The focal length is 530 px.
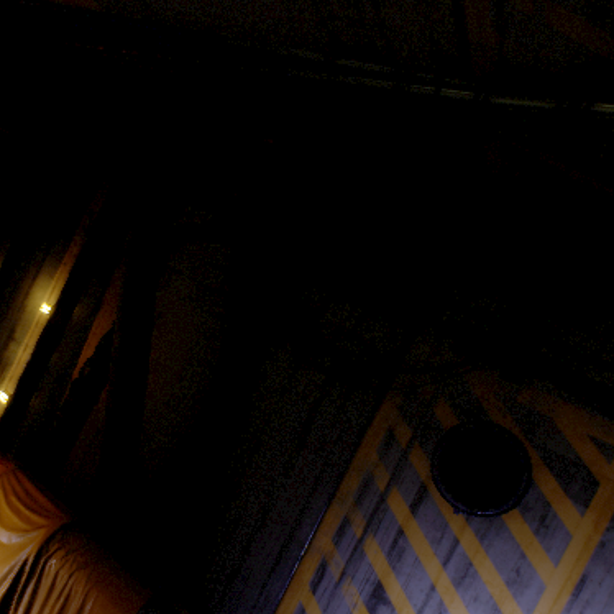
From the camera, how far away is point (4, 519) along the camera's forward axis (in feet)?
16.1

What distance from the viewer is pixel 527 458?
4511mm

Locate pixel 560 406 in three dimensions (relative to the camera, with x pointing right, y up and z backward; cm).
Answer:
(216, -89, -456)

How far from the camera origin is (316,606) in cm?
483

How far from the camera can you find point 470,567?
446 centimetres

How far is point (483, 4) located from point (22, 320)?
682 cm

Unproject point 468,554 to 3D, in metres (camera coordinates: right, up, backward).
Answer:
(1.41, -2.19, -4.49)

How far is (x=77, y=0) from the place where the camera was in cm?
551

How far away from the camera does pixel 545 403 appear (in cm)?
460

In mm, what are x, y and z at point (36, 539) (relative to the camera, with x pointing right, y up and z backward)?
(-2581, -2237, -4692)

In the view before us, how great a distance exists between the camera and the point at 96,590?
4363mm

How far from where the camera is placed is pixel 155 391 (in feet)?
20.2

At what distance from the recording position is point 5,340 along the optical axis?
7.33 meters
